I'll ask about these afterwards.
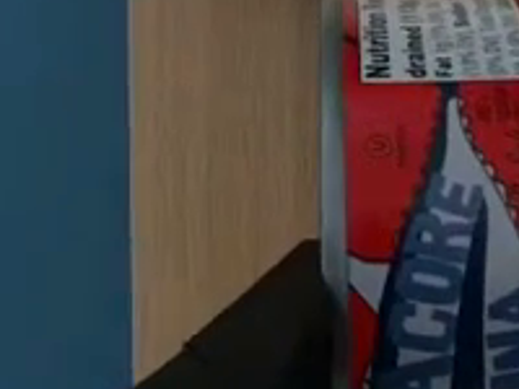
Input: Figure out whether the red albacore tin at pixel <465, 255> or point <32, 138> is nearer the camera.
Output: red albacore tin at pixel <465, 255>
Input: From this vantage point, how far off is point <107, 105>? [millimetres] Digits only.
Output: 230
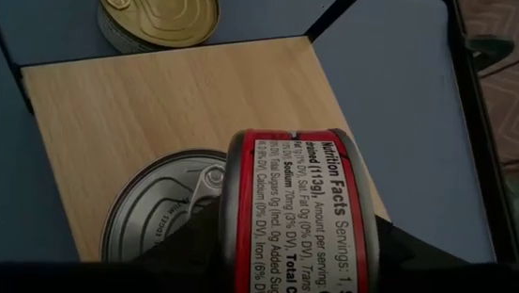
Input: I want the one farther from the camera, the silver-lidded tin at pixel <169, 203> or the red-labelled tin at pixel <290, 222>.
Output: silver-lidded tin
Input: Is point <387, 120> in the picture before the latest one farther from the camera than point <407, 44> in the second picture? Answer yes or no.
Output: no
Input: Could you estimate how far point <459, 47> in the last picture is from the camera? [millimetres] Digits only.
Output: 445
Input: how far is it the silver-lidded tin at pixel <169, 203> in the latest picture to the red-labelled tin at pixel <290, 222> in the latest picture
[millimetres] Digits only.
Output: 74
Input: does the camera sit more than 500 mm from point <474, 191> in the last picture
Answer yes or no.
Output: no
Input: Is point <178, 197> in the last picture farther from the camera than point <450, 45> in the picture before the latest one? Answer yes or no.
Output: yes
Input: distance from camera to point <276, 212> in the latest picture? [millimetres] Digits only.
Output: 69
